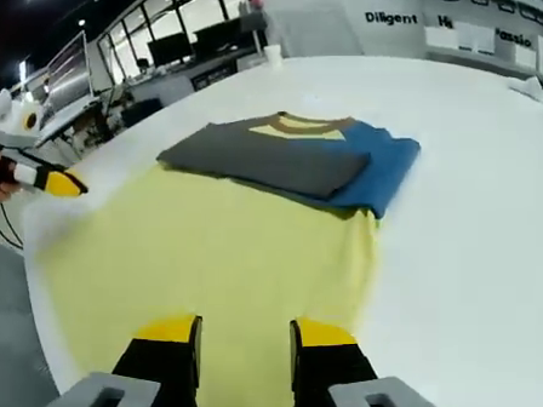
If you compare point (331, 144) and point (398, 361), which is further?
point (331, 144)

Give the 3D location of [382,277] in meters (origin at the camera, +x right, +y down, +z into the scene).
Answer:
(0.079, 0.052, 0.163)

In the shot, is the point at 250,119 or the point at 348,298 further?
the point at 250,119

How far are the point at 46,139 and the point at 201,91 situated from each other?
534 millimetres

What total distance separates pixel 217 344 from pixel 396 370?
0.113 m

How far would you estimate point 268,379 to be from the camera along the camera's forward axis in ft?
0.404

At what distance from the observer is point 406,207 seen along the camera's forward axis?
21.0 centimetres

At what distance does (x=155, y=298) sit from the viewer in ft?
0.595

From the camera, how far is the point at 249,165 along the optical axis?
303 millimetres

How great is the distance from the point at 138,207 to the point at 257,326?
22.3 cm

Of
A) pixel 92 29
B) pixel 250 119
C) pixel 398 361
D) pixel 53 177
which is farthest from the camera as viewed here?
pixel 92 29

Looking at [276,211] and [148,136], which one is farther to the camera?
[148,136]

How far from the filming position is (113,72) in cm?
490.1

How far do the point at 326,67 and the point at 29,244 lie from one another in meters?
0.904

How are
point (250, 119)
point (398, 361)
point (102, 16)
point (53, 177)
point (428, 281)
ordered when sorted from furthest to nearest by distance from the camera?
point (102, 16) → point (250, 119) → point (53, 177) → point (428, 281) → point (398, 361)

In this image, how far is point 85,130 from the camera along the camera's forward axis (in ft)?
11.632

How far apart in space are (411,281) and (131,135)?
673 mm

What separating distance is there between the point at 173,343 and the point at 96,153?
669 millimetres

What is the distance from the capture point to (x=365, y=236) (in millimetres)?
183

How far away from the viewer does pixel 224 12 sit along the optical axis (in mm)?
3082

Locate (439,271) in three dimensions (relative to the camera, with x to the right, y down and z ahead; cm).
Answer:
(12.4, 4.9, 15.4)

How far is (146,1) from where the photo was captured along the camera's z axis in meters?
3.421

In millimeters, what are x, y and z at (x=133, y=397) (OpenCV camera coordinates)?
(-33, 50, 44)
